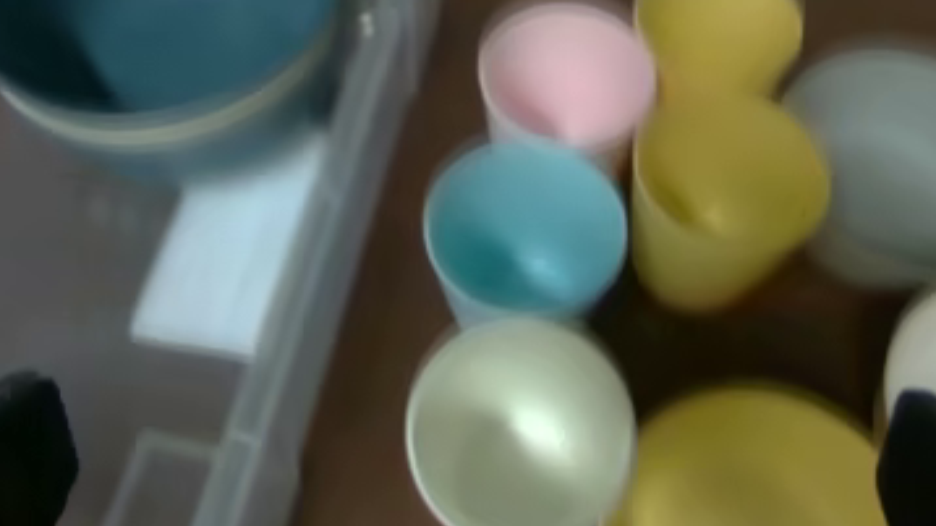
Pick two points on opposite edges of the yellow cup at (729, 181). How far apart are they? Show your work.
Real size ≈ 9.0 cm
Opposite edges: (729, 98), (729, 304)
Size in the image = 304 − 98 = 206 px
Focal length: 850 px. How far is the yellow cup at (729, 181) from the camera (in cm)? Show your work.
Distance from the camera = focal length × real size ÷ size in the image = 850 × 9.0 ÷ 206 = 37.1 cm
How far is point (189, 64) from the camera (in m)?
0.446
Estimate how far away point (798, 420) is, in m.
0.326
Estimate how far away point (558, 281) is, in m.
0.397
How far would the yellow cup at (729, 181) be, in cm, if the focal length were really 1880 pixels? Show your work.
Distance from the camera = focal length × real size ÷ size in the image = 1880 × 9.0 ÷ 206 = 82.1 cm
